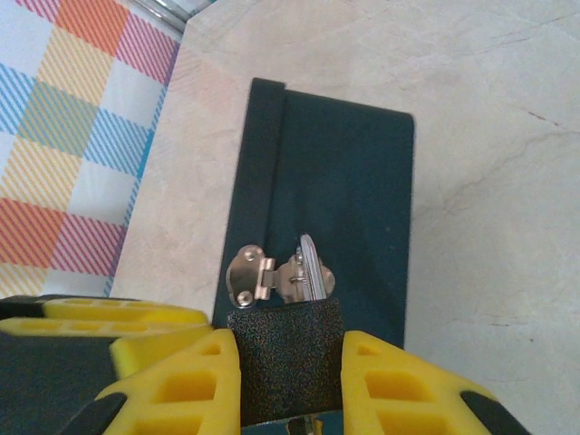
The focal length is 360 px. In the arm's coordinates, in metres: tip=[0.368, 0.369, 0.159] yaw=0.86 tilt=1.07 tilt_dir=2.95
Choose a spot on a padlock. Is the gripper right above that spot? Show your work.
Padlock: at (283, 331)
Where the gripper would land: (469, 360)
Gap right in the image ≈ 0.001 m
Gap up in the image ≈ 0.005 m
Image right, in the arm's axes = (cos(yaw), sin(yaw)) = (cos(0.86), sin(0.86)) = (0.652, 0.758)
Image up, in the arm's axes = (-sin(yaw), cos(yaw)) = (-0.758, 0.652)
Move = gap right × image right + gap up × image up = 0.001 × (0.652, 0.758) + 0.005 × (-0.758, 0.652) = (-0.003, 0.004) m
New position = tip + move = (0.368, 0.369) + (-0.003, 0.004) = (0.365, 0.373) m
Distance to move = √((-0.003)² + 0.004²) = 0.005 m
Lined up (within 0.02 m)? 0.005 < 0.02, so yes
